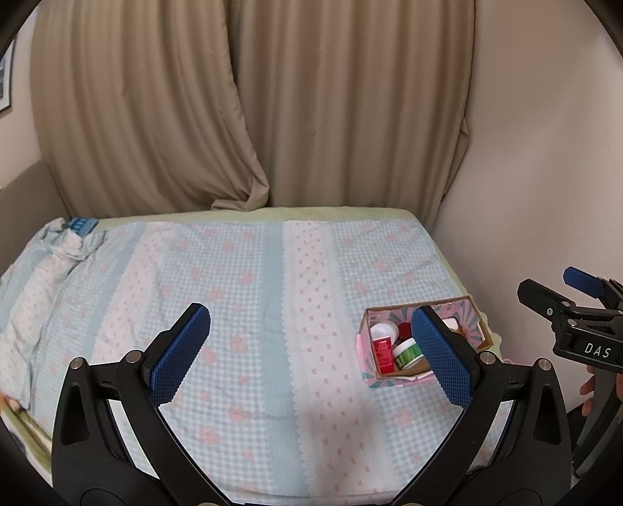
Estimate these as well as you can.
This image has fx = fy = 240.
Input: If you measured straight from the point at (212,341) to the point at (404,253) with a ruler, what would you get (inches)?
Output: 26 inches.
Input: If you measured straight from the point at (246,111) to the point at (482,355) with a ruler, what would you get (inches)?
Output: 36 inches.
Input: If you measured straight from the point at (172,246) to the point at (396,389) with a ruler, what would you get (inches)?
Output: 33 inches.
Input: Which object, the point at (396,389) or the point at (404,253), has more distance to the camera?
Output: The point at (404,253).
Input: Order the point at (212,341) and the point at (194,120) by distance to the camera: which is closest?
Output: The point at (212,341).
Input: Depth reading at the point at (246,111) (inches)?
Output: 29 inches.
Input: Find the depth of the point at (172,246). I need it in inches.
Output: 30 inches.
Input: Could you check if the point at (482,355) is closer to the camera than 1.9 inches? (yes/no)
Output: No.
